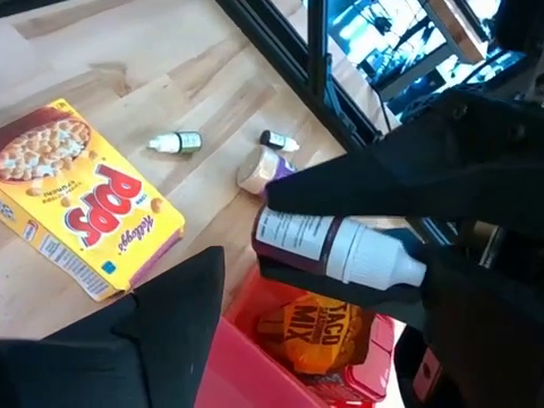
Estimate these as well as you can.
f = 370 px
* **fingertip-to-small bottle at column 324, row 244 distance:** 10 mm
* **in-plane offset from the gripper's centerline to the red tray at column 273, row 339:** Left by 28 mm, down by 161 mm
* **the Taco Mix packet at column 312, row 322 vertical displacement from TCP boresight, wrist camera:** Down by 140 mm
* **the Taco Mix packet at column 312, row 322 forward distance from tips along the gripper's pointing direction:** 147 mm
* **fingertip plane to the red tray at column 273, row 339:** 151 mm
